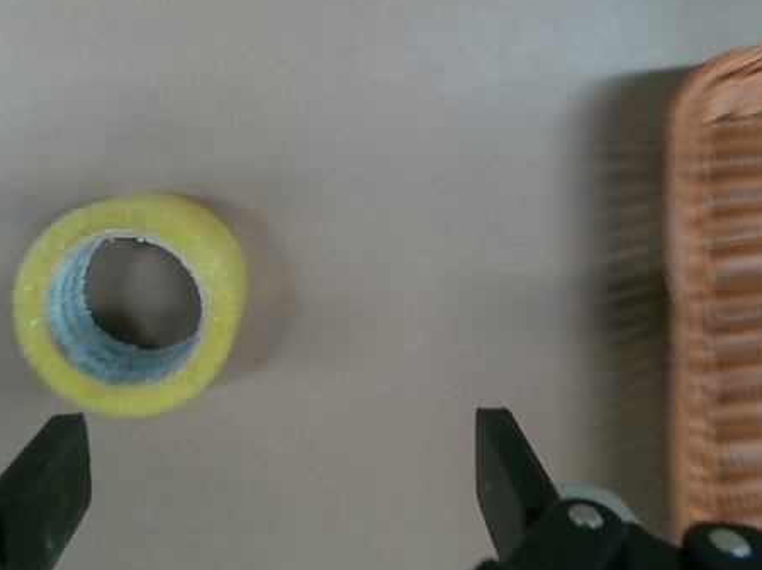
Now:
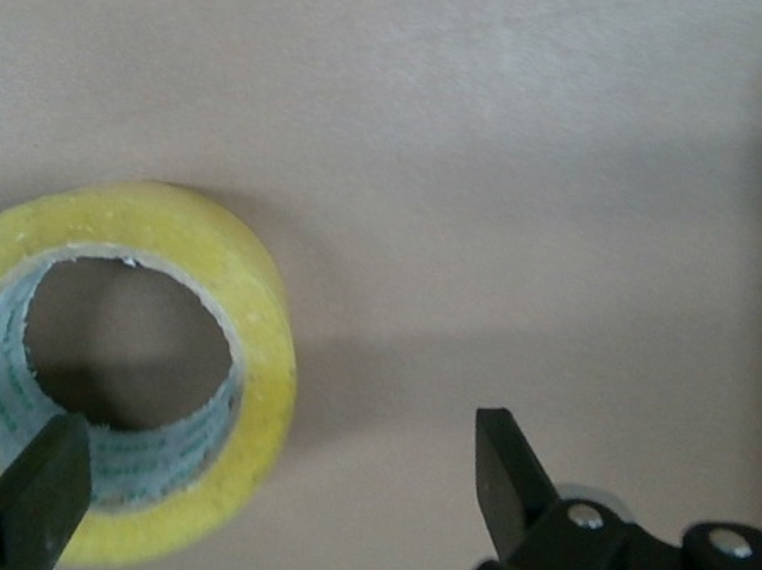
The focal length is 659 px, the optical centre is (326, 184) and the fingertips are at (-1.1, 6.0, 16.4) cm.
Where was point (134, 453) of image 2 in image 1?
[149, 359]
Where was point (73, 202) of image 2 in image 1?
[108, 206]
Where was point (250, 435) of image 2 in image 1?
[211, 344]
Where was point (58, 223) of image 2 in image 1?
[99, 218]
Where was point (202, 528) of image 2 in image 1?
[185, 395]
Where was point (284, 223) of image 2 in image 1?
[242, 217]
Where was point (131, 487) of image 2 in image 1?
[146, 373]
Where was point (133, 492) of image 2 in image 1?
[146, 375]
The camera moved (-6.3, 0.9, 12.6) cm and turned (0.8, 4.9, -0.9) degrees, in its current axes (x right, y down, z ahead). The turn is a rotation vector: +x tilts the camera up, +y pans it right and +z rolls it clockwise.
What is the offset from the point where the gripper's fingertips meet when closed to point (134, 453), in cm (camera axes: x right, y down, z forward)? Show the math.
Match in image 1: (149, 359)
Lens distortion: small
Corrected for the turn = (149, 359) rotated by (-0.8, -4.9, 0.9) degrees = (83, 371)
Disparity in y = 371 - 453 = -82 px
Pixels from centre = 371 - 184 = 187 px
Depth = (focal length * move down - pixels from centre * move ahead) / disparity = (659 * 0.9 - 187 * 12.6) / (-82) = (593.1 - 2356.2) / (-82) = -1763.1 / (-82) = 21.5 cm
Right of the camera = (x - centre x) * depth / focal length = (134 - 326) * 21.5 / 659 = -6.3 cm
Down from the camera = (y - centre y) * depth / focal length = (453 - 184) * 21.5 / 659 = 8.8 cm
From the fingertips = (right, down, depth) - fingertips = (-6.3, 8.8, 21.5) - (-1.1, 6.0, 16.4) = (-5.2, 2.8, 5.1) cm
Is that point where the fingertips would close? no
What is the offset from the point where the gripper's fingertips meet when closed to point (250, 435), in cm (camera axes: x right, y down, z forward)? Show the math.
Match in image 1: (211, 344)
Lens distortion: small
Corrected for the turn = (211, 344) rotated by (-0.8, -4.9, 0.9) degrees = (149, 355)
Disparity in x = 149 - 250 = -101 px
Pixels from centre = 149 - 326 = -177 px
Depth = (focal length * move right - pixels from centre * move ahead) / disparity = (659 * (-6.3) - (-177) * 12.6) / (-101) = (-4151.7 - (-2230.2)) / (-101) = -1921.5 / (-101) = 19.0 cm
Right of the camera = (x - centre x) * depth / focal length = (250 - 326) * 19.0 / 659 = -2.2 cm
Down from the camera = (y - centre y) * depth / focal length = (435 - 184) * 19.0 / 659 = 7.2 cm
From the fingertips = (right, down, depth) - fingertips = (-2.2, 7.2, 19.0) - (-1.1, 6.0, 16.4) = (-1.1, 1.2, 2.6) cm
Is that point where the fingertips would close? no
